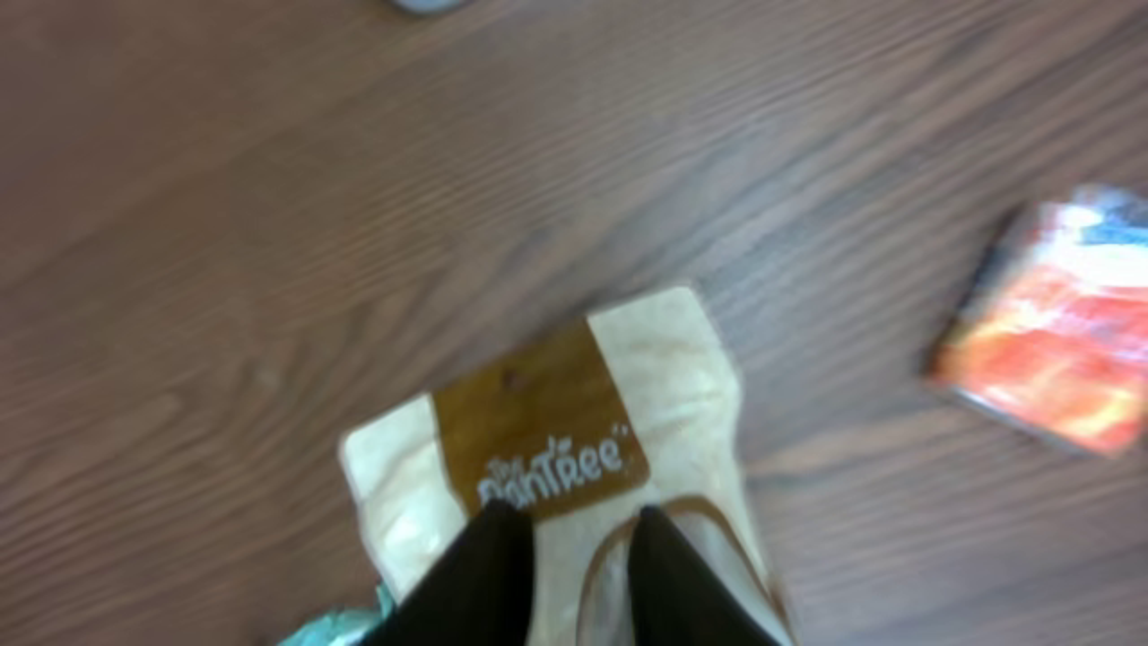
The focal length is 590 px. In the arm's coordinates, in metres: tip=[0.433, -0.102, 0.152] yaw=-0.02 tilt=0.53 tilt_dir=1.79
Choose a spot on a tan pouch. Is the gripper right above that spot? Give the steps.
Tan pouch: pixel (574, 422)
Spot straight below the gripper: (616, 440)
Error right in the image ≈ -0.015 m
Error up in the image ≈ 0.006 m
Image right, in the arm's axes = (cos(yaw), sin(yaw)) = (cos(-0.02), sin(-0.02)) = (1.000, -0.020)
Image up, in the arm's axes = (-sin(yaw), cos(yaw)) = (0.020, 1.000)
Move = error right × image right + error up × image up = -0.015 × (1.000, -0.020) + 0.006 × (0.020, 1.000) = (-0.015, 0.006) m
Goal = tip + move = (0.433, -0.102) + (-0.015, 0.006) = (0.418, -0.096) m
Distance to move = √((-0.015)² + 0.006²) = 0.016 m
Lined up (within 0.02 m)? 0.016 < 0.02, so yes
